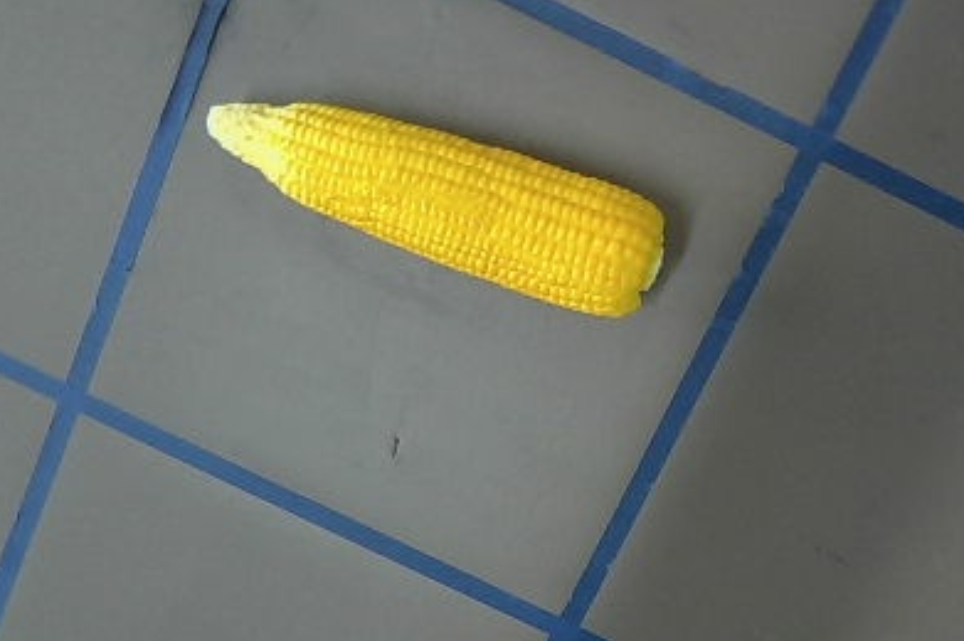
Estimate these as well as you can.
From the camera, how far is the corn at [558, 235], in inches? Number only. 16.7
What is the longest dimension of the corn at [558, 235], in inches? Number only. 7.2
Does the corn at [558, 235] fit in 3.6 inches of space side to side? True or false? true
